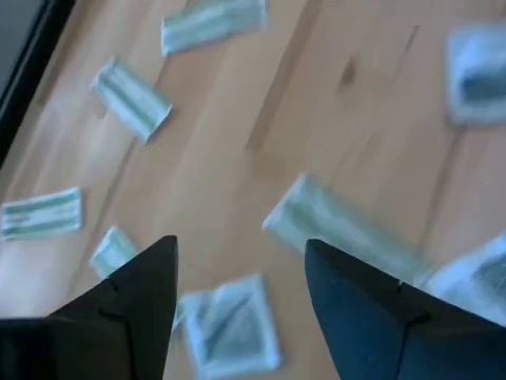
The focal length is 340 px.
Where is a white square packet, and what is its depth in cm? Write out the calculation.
Position in the image: (232, 329)
Opposite edges: (185, 339), (273, 320)
Span in pixels = √((273 − 185)² + (339 − 320)²) = 90 px
Physical span ≈ 6.0 cm
Distance = focal length × physical span ÷ span in pixels = 340 × 6.0 ÷ 90 = 22.7 cm
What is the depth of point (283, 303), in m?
0.207
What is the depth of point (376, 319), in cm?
6.8
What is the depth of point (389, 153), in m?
0.201
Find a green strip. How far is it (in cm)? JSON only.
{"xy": [328, 228], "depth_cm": 20.5}
